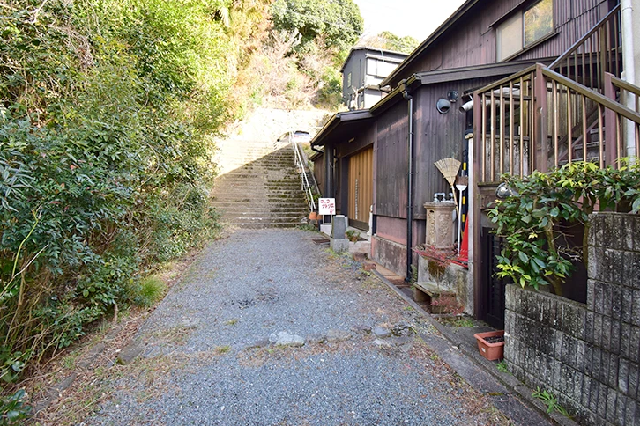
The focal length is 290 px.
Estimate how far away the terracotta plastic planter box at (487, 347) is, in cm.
246.1
